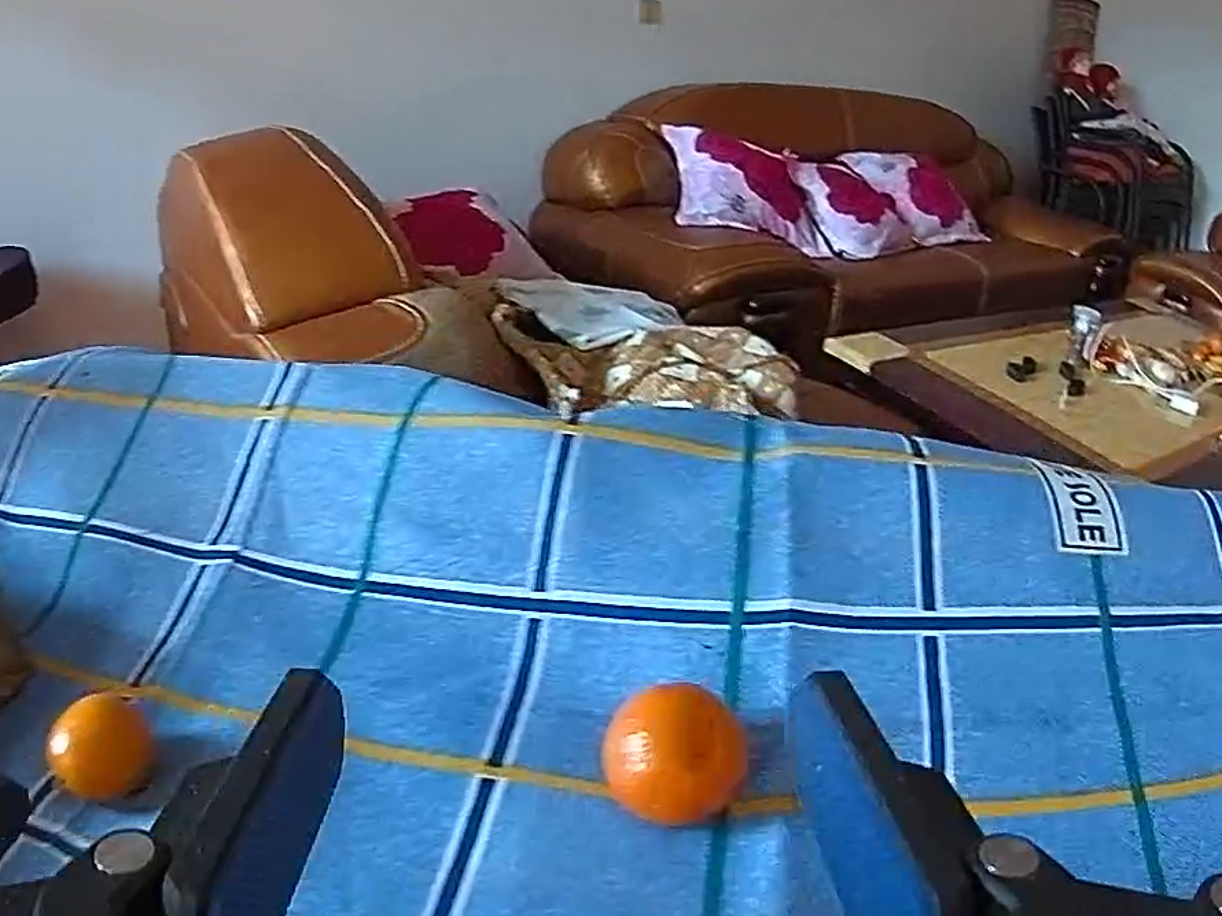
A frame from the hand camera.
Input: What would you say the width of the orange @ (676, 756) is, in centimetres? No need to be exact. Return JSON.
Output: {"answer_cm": 5}
